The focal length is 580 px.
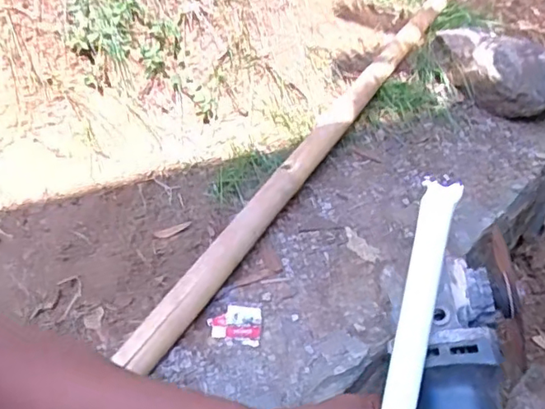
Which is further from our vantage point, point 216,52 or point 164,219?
point 216,52

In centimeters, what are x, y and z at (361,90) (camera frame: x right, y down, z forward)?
(19.6, -25.0, 127.4)

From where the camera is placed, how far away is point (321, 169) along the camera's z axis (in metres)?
1.210

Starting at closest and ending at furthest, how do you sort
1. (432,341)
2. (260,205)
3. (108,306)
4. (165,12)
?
(432,341)
(108,306)
(260,205)
(165,12)

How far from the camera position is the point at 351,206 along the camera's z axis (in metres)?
1.129

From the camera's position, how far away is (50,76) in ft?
3.399

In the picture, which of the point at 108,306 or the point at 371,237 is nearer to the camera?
the point at 108,306

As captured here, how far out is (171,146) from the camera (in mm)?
1141

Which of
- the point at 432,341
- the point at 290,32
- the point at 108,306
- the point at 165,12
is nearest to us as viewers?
the point at 432,341

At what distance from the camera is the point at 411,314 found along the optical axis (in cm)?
35.1

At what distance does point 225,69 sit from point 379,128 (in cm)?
36.0

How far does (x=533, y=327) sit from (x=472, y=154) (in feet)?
1.507

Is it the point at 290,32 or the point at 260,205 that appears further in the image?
the point at 290,32

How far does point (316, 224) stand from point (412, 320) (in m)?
0.730

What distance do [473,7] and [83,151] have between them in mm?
1140

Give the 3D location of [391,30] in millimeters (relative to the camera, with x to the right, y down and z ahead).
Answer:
(302, -443, 1473)

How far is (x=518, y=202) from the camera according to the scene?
1.188m

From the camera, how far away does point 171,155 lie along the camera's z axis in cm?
113.1

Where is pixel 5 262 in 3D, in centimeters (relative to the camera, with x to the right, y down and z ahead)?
(-43.5, 9.4, 93.8)

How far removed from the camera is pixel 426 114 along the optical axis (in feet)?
4.332

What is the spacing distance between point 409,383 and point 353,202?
0.806 metres

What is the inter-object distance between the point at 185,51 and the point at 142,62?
0.104 m

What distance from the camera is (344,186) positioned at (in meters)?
1.174
